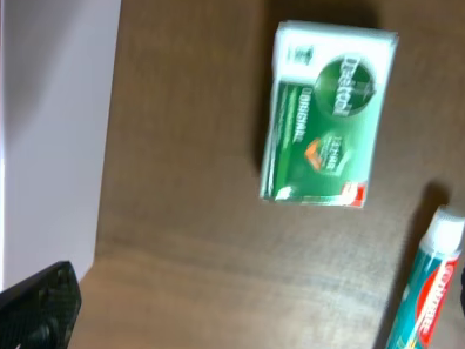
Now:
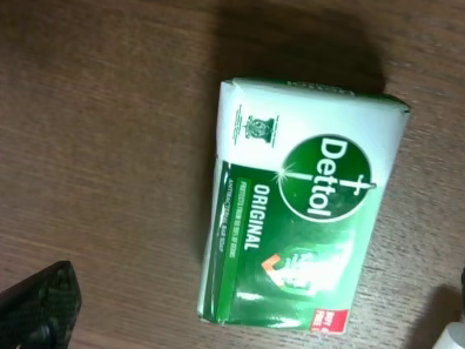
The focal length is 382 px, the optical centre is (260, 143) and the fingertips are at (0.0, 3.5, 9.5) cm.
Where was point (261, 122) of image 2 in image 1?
[303, 51]
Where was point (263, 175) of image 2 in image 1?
[305, 88]
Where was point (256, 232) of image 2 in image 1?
[301, 128]
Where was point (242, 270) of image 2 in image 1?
[292, 158]
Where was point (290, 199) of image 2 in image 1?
[322, 104]
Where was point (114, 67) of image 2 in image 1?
[199, 31]
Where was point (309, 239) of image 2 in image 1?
[337, 131]
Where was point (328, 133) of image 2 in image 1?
[345, 56]
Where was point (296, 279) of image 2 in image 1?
[328, 162]
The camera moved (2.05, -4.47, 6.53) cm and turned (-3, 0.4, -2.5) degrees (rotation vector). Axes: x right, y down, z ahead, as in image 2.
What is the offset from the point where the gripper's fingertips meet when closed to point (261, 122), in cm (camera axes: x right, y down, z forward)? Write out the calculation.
In image 1: (303, 51)
Lens distortion: small
Corrected for the turn = (303, 51) rotated by (3, -0.4, 2.5) degrees = (305, 32)
Shift in y = 32 - 122 = -90 px
Pixels from centre = 32 - 143 = -111 px
Depth = (focal length * move down - pixels from centre * move ahead) / shift = (382 * (-4.47) - (-111) * 6.53) / (-90) = (-1707.54 - (-724.83)) / (-90) = -982.71 / (-90) = 10.9 cm
Right of the camera = (x - centre x) * depth / focal length = (261 - 260) * 10.9 / 382 = 0.0 cm
Down from the camera = (y - centre y) * depth / focal length = (122 - 143) * 10.9 / 382 = -0.6 cm
From the fingertips = (right, down, depth) - fingertips = (0.0, -0.6, 10.9) - (0.0, 3.5, 9.5) = (0.0, -4.1, 1.4) cm
Is that point where the fingertips would close? no
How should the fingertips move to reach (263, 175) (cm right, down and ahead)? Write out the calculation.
In image 1: (305, 88)
Lens distortion: small
Corrected for the turn = (305, 88) rotated by (3, -0.4, 2.5) degrees = (305, 69)
Shift in y = 69 - 175 = -106 px
Pixels from centre = 69 - 143 = -74 px
Depth = (focal length * move down - pixels from centre * move ahead) / shift = (382 * (-4.47) - (-74) * 6.53) / (-106) = (-1707.54 - (-483.22)) / (-106) = -1224.32 / (-106) = 11.6 cm
Right of the camera = (x - centre x) * depth / focal length = (263 - 260) * 11.6 / 382 = 0.1 cm
Down from the camera = (y - centre y) * depth / focal length = (175 - 143) * 11.6 / 382 = 1.0 cm
From the fingertips = (right, down, depth) - fingertips = (0.1, 1.0, 11.6) - (0.0, 3.5, 9.5) = (0.1, -2.5, 2.1) cm
Is that point where the fingertips would close? no
